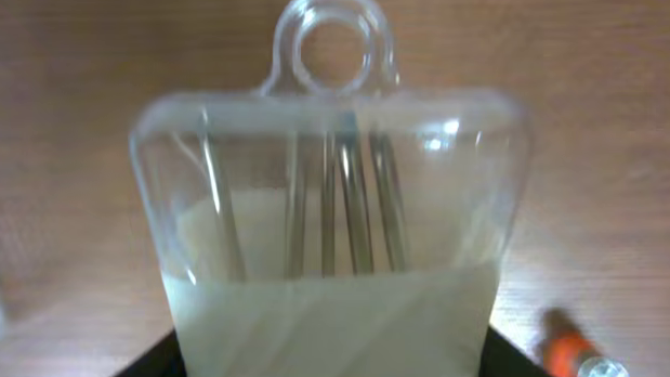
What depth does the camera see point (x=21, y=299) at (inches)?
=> About 7.1 inches.
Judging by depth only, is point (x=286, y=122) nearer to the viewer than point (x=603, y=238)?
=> yes
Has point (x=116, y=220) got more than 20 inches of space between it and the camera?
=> no
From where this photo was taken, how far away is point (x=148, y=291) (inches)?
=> The depth is 7.0 inches.
